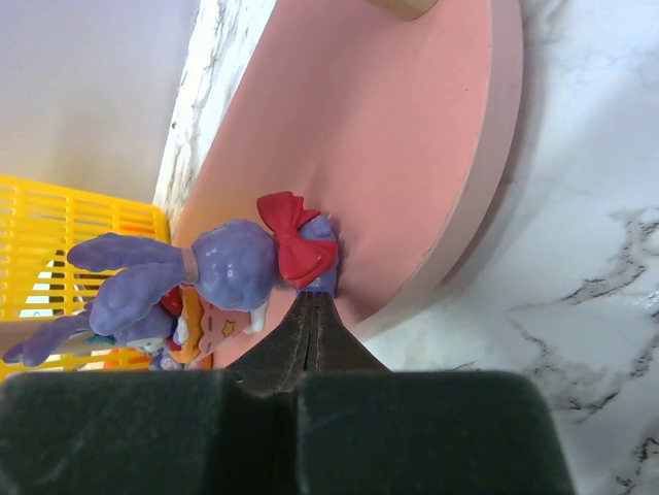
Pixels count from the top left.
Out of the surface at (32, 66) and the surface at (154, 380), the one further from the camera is the surface at (32, 66).
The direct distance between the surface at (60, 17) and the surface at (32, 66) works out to 2.8 inches.
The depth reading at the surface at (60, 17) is 17.5 inches.
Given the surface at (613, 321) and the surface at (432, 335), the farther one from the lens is the surface at (432, 335).
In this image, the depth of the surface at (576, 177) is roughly 4.5 inches.
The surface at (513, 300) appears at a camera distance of 5.1 inches.
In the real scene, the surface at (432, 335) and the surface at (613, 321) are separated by 2.5 inches, point to point.
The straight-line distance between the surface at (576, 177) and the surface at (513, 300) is 1.6 inches.
